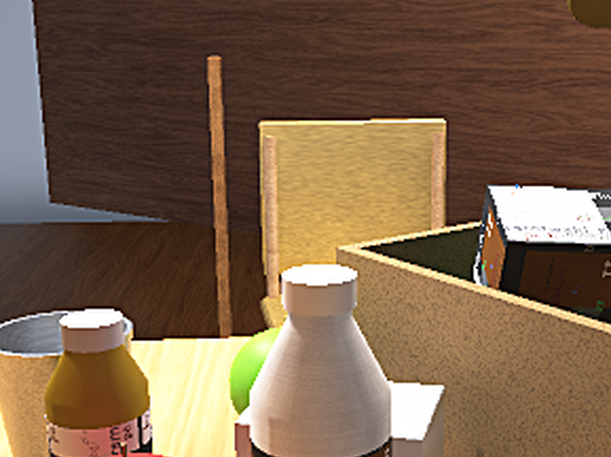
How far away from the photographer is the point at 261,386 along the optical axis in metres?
0.378

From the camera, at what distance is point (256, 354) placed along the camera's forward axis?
0.597 m

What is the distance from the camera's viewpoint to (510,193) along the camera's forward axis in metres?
0.595

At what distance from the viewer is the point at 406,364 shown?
0.583 m

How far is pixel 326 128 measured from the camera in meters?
2.050

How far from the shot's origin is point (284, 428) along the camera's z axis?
0.364 meters

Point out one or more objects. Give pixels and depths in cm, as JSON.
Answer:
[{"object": "box", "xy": [584, 252], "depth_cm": 54.9}]

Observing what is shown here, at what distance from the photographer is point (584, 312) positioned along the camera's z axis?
0.572 m

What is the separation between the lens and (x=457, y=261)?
68.5 cm
